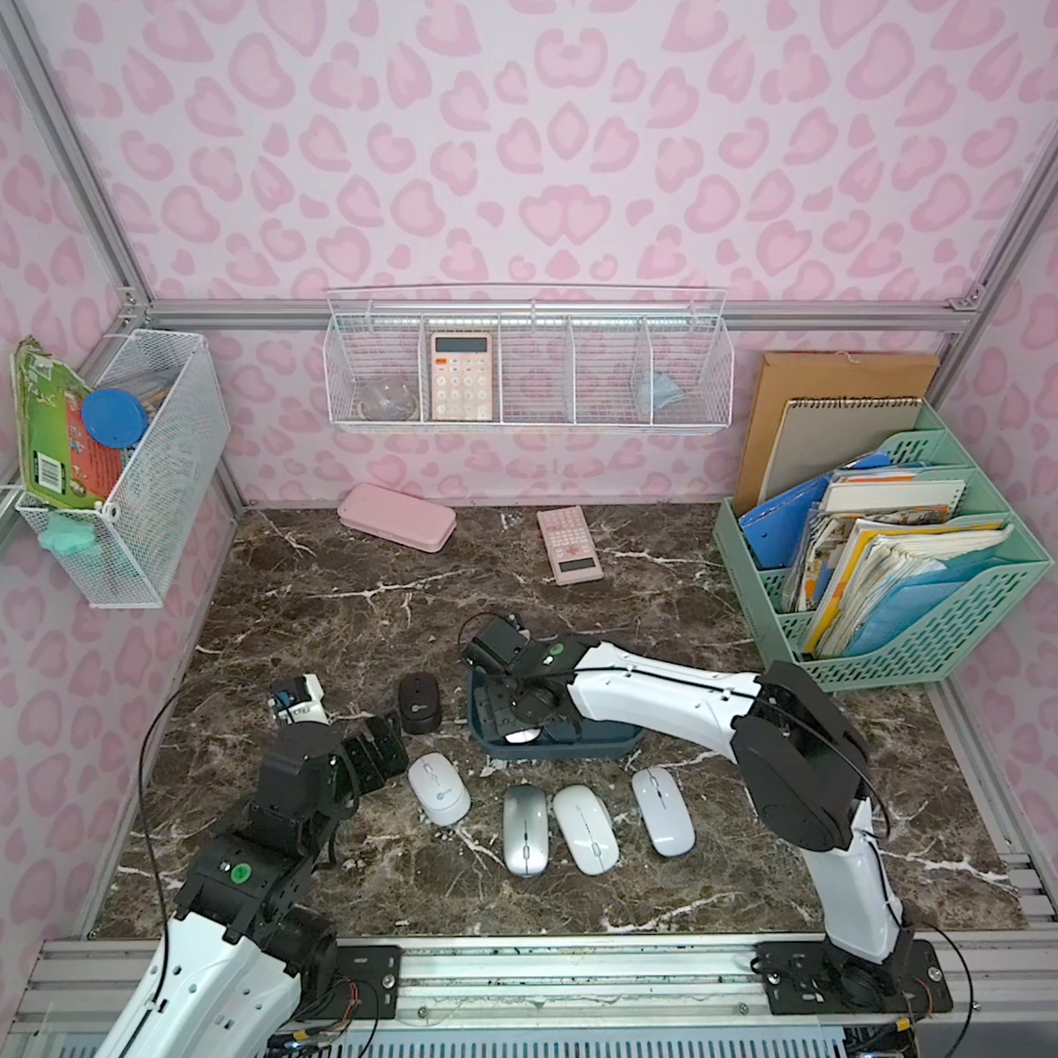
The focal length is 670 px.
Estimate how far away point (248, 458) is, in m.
1.19
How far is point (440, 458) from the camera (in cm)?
120.0
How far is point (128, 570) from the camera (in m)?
0.77
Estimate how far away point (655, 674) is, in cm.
59.5
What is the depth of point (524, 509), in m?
1.23
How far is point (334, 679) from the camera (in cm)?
100.5
